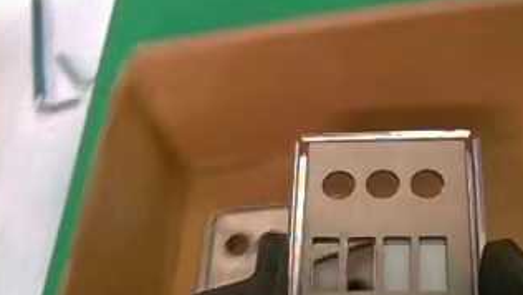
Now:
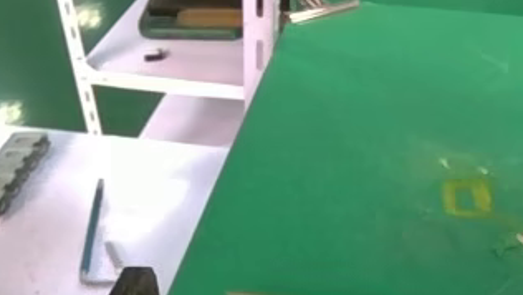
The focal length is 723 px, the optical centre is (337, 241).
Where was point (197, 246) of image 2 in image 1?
[122, 2]
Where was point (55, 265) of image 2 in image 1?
[6, 100]
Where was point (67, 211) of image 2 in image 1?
[5, 34]
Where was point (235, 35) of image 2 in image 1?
out of view
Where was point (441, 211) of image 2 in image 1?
out of view
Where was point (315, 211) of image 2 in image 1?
out of view
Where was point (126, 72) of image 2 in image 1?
out of view
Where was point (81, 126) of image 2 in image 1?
out of view
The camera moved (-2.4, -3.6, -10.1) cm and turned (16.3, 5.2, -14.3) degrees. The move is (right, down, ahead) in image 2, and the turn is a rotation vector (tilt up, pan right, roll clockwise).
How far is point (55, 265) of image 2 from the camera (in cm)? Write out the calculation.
Same point in image 1: (6, 100)
Lens distortion: small
Corrected for the turn = (6, 100) rotated by (-16.3, -5.2, 14.3) degrees = (-44, 217)
Parallax in x = -44 − 55 = -99 px
Pixels from centre = -44 − 337 = -381 px
Depth = (focal length × move right − pixels from centre × move ahead) ÷ parallax = (723 × (-2.4) − (-381) × (-10.1)) ÷ (-99) = (-1735.2 − 3848.1) ÷ (-99) = -5583.3 ÷ (-99) = 56.4 cm
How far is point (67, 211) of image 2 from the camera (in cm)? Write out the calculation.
Same point in image 1: (5, 34)
Lens distortion: small
Corrected for the turn = (5, 34) rotated by (-16.3, -5.2, 14.3) degrees = (-20, 157)
Parallax in x = -20 − 67 = -87 px
Pixels from centre = -20 − 337 = -357 px
Depth = (focal length × move right − pixels from centre × move ahead) ÷ parallax = (723 × (-2.4) − (-357) × (-10.1)) ÷ (-87) = (-1735.2 − 3605.7) ÷ (-87) = -5340.9 ÷ (-87) = 61.4 cm
